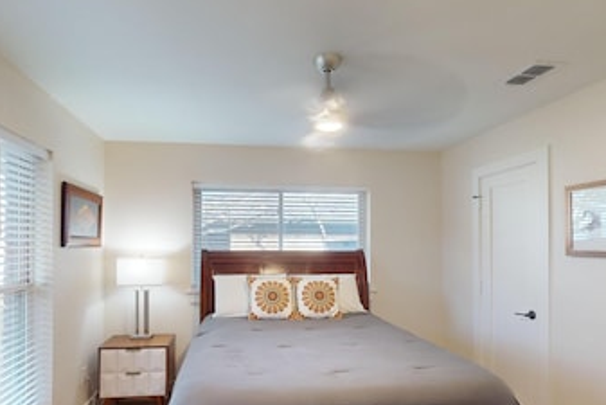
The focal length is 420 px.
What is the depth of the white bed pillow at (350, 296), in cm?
369.2
